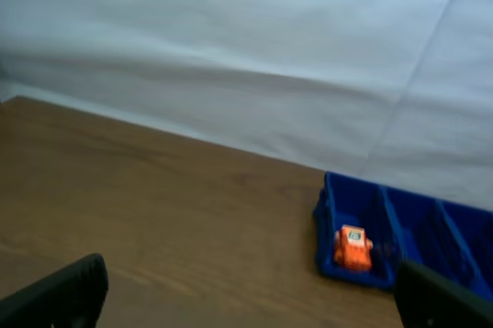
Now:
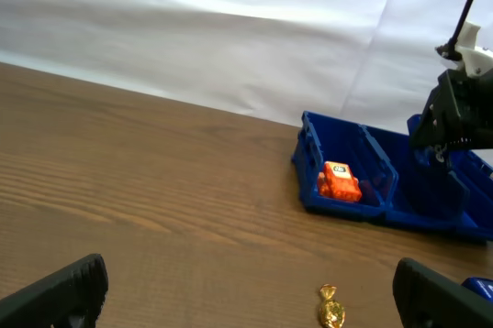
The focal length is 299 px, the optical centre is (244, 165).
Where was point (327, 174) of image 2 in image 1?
[342, 240]
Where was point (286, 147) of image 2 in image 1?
[309, 198]
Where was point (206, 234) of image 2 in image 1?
[228, 298]
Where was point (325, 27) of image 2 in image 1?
[354, 84]
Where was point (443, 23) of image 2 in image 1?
[476, 83]
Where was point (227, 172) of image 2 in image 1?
[251, 229]
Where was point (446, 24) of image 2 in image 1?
[479, 84]
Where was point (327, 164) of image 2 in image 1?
[343, 229]
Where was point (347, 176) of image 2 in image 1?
[361, 244]
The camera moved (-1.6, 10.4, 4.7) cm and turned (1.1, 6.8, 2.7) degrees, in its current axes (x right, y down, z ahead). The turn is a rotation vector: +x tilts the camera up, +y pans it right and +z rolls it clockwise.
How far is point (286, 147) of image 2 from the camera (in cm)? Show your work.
Match in image 1: (309, 198)
Lens distortion: small
With the camera's turn undone = (309, 198) rotated by (-1.1, -6.8, -2.7) degrees = (274, 201)
Parallax in y = 201 − 147 = 54 px
Pixels from centre = 201 − 165 = 36 px
Depth = (focal length × move down − pixels from centre × move ahead) ÷ parallax = (299 × 10.4 − 36 × 4.7) ÷ 54 = (3109.6 − 169.2) ÷ 54 = 2940.4 ÷ 54 = 54.5 cm
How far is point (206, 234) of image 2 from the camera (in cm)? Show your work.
Match in image 1: (228, 298)
Lens distortion: small
With the camera's turn undone = (228, 298) rotated by (-1.1, -6.8, -2.7) degrees = (198, 308)
Parallax in y = 308 − 234 = 74 px
Pixels from centre = 308 − 165 = 143 px
Depth = (focal length × move down − pixels from centre × move ahead) ÷ parallax = (299 × 10.4 − 143 × 4.7) ÷ 74 = (3109.6 − 672.1) ÷ 74 = 2437.5 ÷ 74 = 32.9 cm
